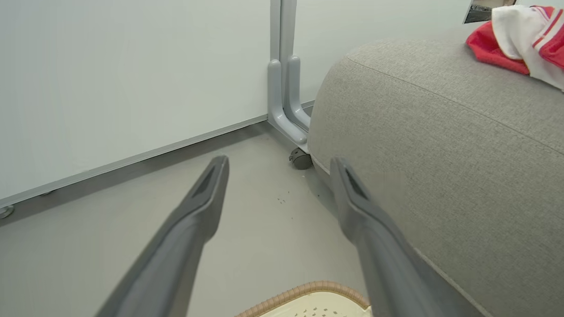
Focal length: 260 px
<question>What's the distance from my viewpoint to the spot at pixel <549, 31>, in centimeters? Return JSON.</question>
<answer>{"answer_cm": 28.8}</answer>
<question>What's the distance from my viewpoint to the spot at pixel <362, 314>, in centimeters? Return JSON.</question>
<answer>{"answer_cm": 29.9}</answer>
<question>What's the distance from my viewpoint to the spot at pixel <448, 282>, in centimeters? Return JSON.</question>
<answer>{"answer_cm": 35.7}</answer>
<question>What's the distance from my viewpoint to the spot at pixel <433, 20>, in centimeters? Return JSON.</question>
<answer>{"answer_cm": 99.3}</answer>
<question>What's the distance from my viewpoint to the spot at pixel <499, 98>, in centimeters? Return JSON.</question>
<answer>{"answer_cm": 29.6}</answer>
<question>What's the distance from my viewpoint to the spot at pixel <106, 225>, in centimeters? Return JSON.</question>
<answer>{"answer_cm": 53.1}</answer>
